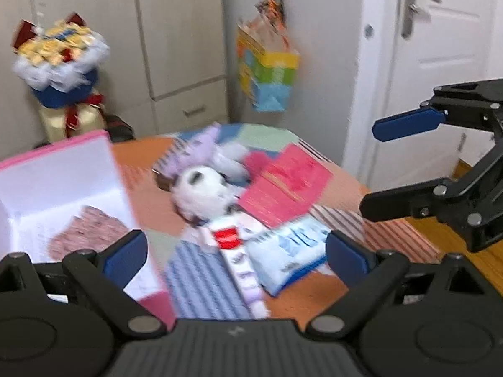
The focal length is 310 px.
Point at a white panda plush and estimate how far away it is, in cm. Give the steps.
Position in the image: (204, 192)
Endpoints: (183, 170), (217, 217)
Span in pixels = √((217 − 183)² + (217 − 170)²) = 58 px
Actual span ≈ 7.7 cm
Depth = focal length × actual span ÷ span in pixels = 310 × 7.7 ÷ 58 = 41.2 cm
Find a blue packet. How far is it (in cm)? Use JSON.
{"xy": [290, 250], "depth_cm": 35.7}
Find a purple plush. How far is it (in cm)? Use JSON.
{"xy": [208, 154], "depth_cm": 47.1}
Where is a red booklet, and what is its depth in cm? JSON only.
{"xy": [286, 185], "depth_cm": 46.3}
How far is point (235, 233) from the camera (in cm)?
38.6
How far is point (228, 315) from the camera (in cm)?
31.5
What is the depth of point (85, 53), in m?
0.705
